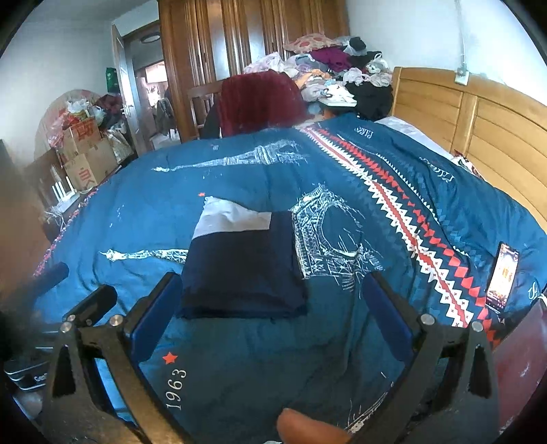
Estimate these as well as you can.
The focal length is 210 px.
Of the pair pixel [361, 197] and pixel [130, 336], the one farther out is pixel [361, 197].
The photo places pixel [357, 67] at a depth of 121.2 cm.
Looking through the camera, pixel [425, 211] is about 49.3 cm away.
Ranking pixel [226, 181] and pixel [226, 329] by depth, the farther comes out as pixel [226, 181].
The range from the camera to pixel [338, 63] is 127.6 cm.
